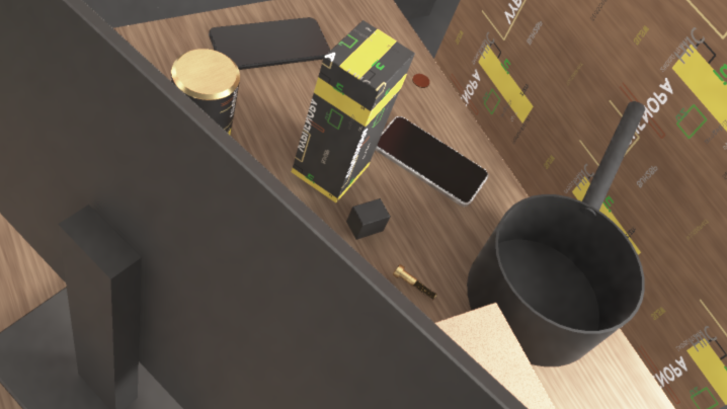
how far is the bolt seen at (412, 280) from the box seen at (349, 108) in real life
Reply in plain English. Around 21cm, point to point.
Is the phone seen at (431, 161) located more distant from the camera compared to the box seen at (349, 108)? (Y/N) Y.
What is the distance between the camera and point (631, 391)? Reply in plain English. Around 89cm.
